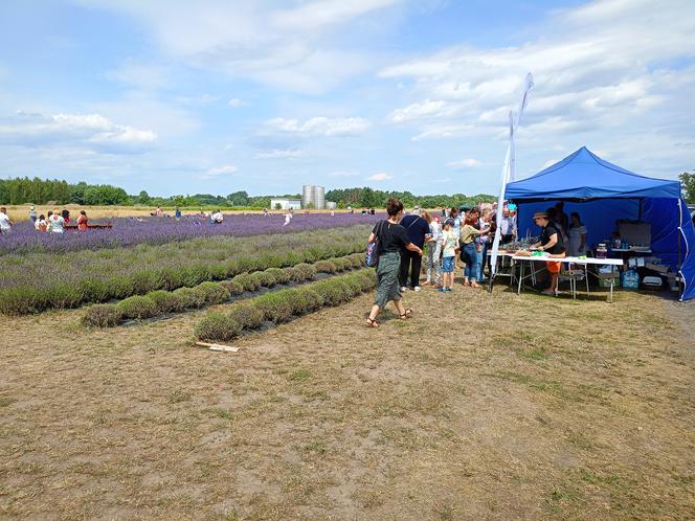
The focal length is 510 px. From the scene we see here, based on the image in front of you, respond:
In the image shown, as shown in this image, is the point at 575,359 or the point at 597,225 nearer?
the point at 575,359

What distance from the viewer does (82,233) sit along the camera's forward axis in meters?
15.8

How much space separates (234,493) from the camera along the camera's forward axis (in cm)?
305

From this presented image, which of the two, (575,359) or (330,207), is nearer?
(575,359)

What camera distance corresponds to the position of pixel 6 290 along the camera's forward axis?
25.8ft

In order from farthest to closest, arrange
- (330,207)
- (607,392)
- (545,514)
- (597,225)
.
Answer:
1. (330,207)
2. (597,225)
3. (607,392)
4. (545,514)

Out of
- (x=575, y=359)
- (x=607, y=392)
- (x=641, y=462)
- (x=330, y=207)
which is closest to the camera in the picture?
(x=641, y=462)

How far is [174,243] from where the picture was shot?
15422 millimetres

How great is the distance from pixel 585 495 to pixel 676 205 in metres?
10.0

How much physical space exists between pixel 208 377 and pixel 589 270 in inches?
398

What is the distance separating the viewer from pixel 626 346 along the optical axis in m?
6.66

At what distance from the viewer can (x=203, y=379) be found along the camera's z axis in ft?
16.7

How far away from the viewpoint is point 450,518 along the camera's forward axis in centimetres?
286

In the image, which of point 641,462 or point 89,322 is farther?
point 89,322

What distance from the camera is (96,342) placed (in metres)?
6.41

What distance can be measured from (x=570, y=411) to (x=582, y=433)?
1.49 feet

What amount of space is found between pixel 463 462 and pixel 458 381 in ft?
5.64

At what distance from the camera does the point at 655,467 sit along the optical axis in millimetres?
3496

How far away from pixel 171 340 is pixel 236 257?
6225mm

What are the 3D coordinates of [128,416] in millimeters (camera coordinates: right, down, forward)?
(-1780, 1270, 4113)

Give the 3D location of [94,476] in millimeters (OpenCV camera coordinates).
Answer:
(-1588, 1358, 3184)

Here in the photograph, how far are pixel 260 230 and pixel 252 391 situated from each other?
17.7 meters

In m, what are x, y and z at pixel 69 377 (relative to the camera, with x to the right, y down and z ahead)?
(-2.78, 1.17, 5.07)
